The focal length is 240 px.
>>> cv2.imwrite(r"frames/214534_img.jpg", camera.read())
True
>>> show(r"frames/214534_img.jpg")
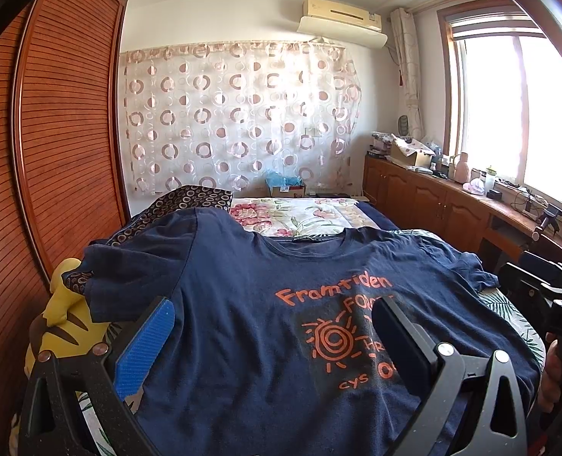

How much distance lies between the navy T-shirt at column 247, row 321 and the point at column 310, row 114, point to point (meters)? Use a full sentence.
The real-world distance between the navy T-shirt at column 247, row 321 and the point at column 310, row 114 is approximately 2.05 m.
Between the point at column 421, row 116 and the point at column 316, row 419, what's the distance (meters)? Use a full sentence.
The segment joining the point at column 421, row 116 and the point at column 316, row 419 has a length of 2.35 m.
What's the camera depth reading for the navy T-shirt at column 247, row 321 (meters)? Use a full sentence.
The distance from the camera to the navy T-shirt at column 247, row 321 comes out to 0.27 m.
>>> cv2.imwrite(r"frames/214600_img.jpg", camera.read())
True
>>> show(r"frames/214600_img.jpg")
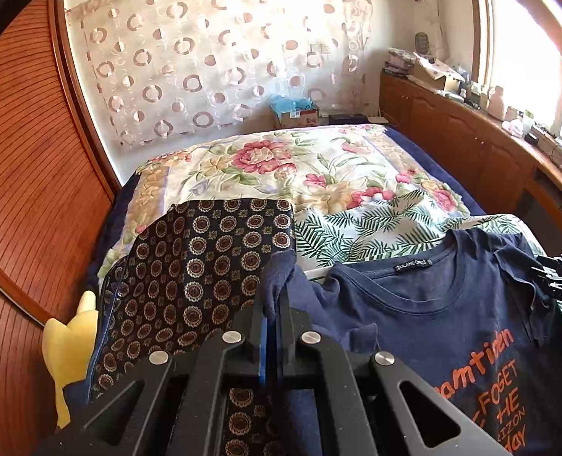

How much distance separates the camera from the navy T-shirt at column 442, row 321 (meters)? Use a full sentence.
The navy T-shirt at column 442, row 321 has a depth from the camera of 0.21 m.
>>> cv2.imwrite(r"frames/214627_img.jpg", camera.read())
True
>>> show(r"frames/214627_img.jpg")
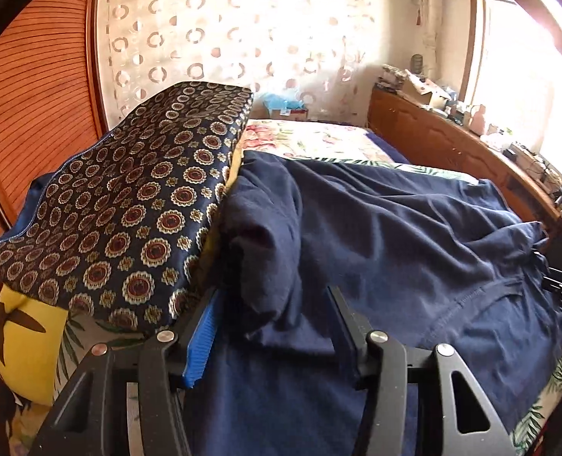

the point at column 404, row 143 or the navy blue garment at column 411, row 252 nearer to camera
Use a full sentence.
Between the point at column 404, row 143 and the navy blue garment at column 411, row 252, the one that comes first in depth is the navy blue garment at column 411, row 252.
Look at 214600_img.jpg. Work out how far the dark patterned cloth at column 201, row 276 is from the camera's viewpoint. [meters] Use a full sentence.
The range from the camera to the dark patterned cloth at column 201, row 276 is 0.18 m.
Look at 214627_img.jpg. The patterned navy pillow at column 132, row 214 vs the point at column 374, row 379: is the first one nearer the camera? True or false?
False.
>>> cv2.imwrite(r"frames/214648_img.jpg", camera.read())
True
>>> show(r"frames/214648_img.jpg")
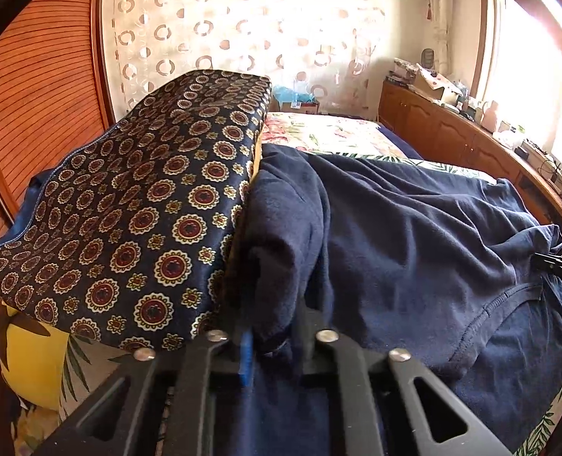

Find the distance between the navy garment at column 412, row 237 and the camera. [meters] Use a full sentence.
From where the picture was taken, the navy garment at column 412, row 237 is about 0.17 m away.
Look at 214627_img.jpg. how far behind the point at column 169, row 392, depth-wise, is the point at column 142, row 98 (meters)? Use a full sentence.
Relative to the camera, the point at column 142, row 98 is deeper than the point at column 169, row 392 by 1.42 m.
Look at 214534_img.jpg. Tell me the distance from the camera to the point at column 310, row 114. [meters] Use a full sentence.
Seen from the camera, the point at column 310, row 114 lies at a depth of 1.95 m.
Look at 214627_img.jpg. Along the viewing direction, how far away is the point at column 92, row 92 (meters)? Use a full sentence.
The picture puts the point at column 92, row 92 at a depth of 0.66 m.
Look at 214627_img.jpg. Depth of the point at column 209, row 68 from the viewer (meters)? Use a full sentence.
The point at column 209, row 68 has a depth from the camera of 1.47 m.
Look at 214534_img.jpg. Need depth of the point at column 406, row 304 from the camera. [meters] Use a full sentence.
The range from the camera to the point at column 406, row 304 is 0.30 m.
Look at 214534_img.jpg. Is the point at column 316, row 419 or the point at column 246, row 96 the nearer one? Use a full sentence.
In the depth comparison of the point at column 316, row 419 and the point at column 246, row 96, the closer one is the point at column 316, row 419.
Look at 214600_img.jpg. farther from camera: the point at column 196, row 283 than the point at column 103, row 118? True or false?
False.
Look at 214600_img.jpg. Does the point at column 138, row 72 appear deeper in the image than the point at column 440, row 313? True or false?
True.
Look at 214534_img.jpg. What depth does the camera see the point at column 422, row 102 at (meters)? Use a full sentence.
Along the camera's viewing axis, the point at column 422, row 102 is 1.66 m out.
